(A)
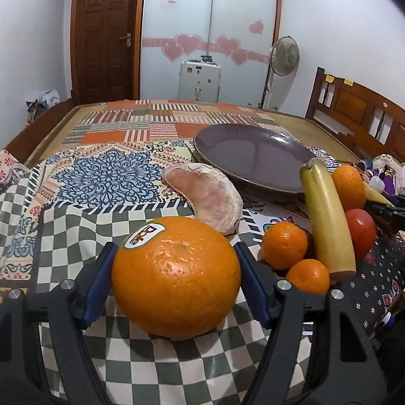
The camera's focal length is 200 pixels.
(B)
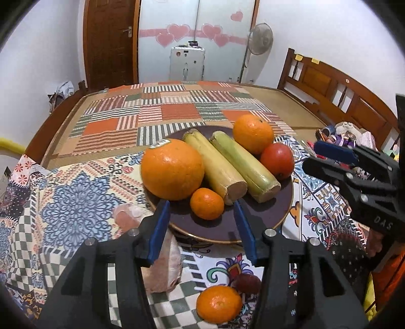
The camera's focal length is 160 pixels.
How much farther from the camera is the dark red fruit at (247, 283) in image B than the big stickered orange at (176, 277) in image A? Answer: 1.2 inches
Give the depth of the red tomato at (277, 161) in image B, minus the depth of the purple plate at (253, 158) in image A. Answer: -3.5 inches
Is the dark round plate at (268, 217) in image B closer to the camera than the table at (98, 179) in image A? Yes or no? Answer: yes
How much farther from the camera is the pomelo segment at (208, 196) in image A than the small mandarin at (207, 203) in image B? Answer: 1.5 inches
